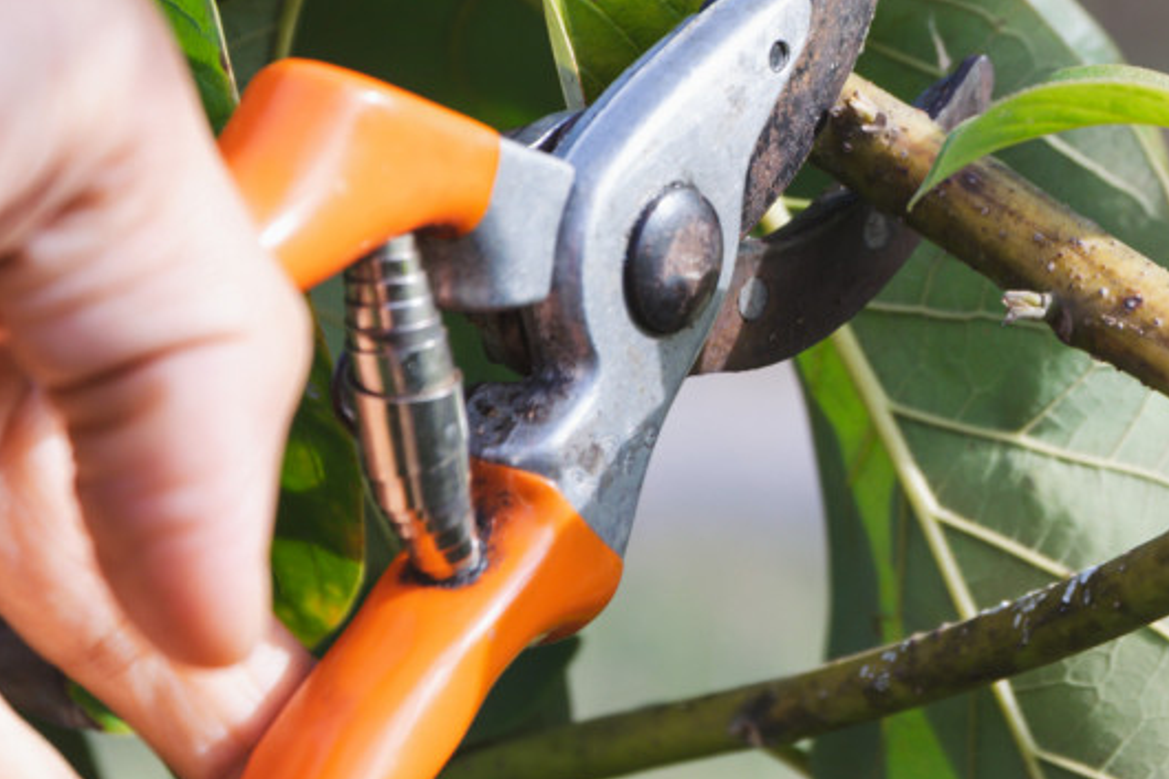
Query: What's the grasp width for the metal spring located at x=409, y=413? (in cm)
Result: About 1.2 centimeters
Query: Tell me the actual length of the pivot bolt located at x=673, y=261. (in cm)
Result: About 1.8 centimeters
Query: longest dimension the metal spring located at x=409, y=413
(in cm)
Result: About 3.7 centimeters
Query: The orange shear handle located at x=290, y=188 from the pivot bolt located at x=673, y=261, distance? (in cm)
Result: About 5.9 centimeters
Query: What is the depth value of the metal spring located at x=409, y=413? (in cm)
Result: About 25.0 centimeters
